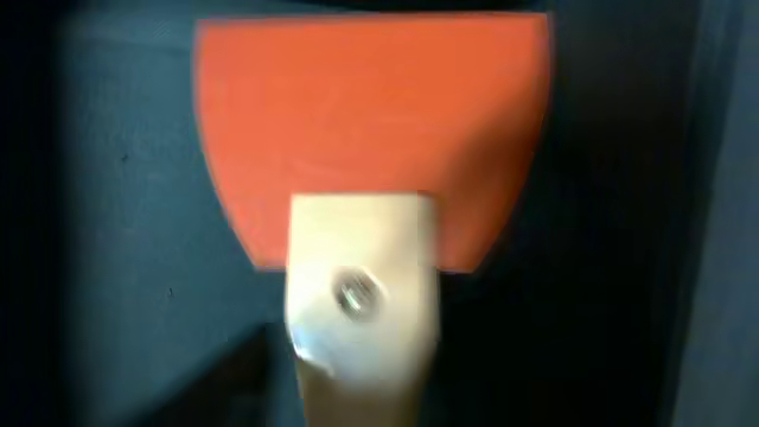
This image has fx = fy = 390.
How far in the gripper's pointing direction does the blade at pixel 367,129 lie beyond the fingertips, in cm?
1.2 centimetres.

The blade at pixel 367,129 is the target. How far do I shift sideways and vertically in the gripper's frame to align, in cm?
Left by 0.2 centimetres, then up by 5.3 centimetres.

